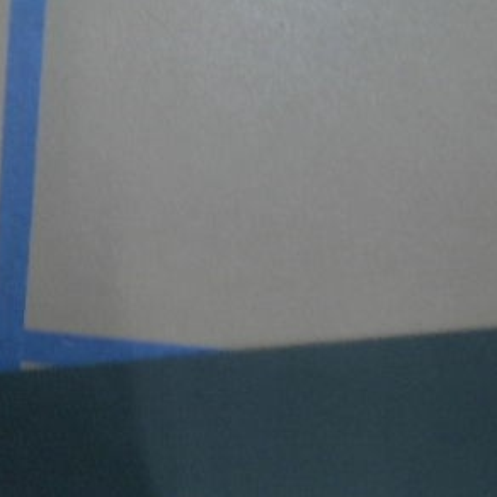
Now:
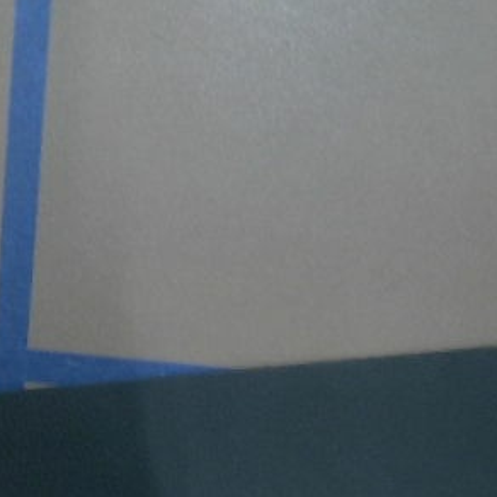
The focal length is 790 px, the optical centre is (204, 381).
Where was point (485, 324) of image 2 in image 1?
[479, 306]
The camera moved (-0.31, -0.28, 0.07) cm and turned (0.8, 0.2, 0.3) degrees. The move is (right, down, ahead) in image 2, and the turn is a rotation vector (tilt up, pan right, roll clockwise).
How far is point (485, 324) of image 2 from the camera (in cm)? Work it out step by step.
In image 1: (479, 306)
Lens distortion: small
With the camera's turn undone = (479, 306) rotated by (-0.8, -0.2, -0.3) degrees = (475, 316)
Shift in x = 475 - 485 = -10 px
Pixels from centre = 475 - 204 = 271 px
Depth = (focal length * move right - pixels from centre * move ahead) / shift = (790 * (-0.31) - 271 * 0.07) / (-10) = (-244.9 - 18.97) / (-10) = -263.87 / (-10) = 26.4 cm
